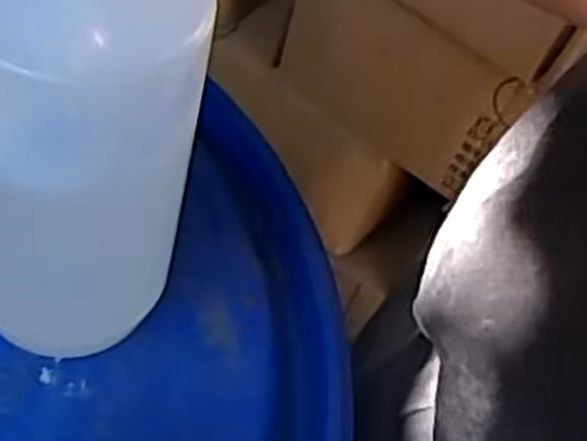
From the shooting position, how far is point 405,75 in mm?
1096

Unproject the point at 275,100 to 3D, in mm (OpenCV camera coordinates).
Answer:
(-24, -148, 1104)

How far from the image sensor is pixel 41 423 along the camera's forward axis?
353 mm

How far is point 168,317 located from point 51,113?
167mm

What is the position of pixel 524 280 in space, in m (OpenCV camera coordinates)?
(0.057, 0.015, 0.236)

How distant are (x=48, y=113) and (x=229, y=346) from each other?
0.590 feet

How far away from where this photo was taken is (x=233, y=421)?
379mm

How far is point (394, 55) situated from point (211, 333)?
0.766 metres

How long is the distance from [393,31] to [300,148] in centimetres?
18.0

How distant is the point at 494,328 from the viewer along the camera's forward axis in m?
0.233

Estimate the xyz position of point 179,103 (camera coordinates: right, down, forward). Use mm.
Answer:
(-35, -36, 267)

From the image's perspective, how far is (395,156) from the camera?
3.539ft

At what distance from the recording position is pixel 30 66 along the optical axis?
0.239 meters

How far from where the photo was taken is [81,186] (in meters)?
0.272

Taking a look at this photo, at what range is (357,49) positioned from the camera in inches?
43.93

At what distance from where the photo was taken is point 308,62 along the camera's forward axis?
3.674 feet
